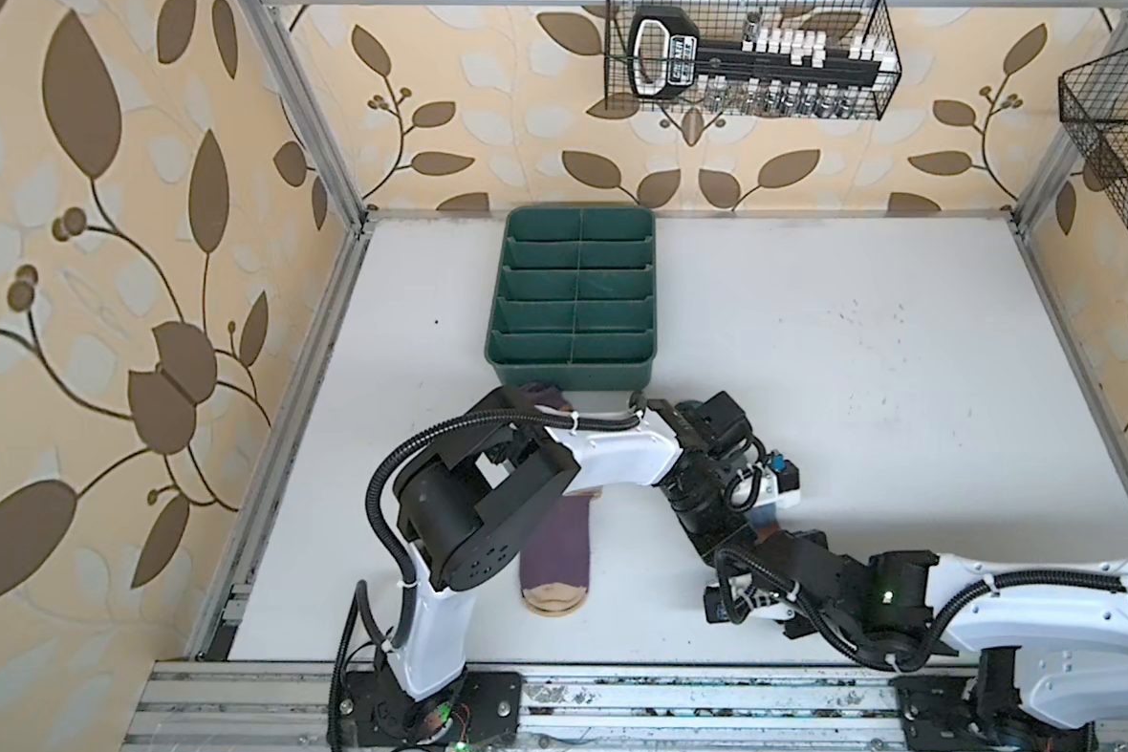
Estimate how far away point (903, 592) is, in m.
0.598
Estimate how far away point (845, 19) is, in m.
0.952
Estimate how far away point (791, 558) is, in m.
0.633
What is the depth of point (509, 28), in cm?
99.4
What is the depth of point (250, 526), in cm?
93.0
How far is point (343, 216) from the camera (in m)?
1.235
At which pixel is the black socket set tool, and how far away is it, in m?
(668, 57), 0.852 m
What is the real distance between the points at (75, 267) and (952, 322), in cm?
110.7
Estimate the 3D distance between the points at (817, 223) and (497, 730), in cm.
87.7
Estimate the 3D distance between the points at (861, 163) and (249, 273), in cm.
95.2
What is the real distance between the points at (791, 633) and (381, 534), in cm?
45.7
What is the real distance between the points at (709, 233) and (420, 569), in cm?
81.6
